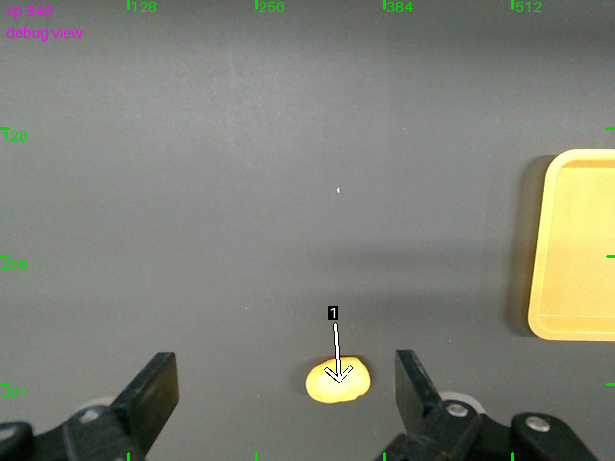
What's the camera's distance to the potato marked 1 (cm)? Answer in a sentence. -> I'd say 51.7 cm.
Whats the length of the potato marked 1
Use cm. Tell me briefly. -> 9.3 cm or so.
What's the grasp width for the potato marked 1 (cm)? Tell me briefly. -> 6.1 cm, roughly.
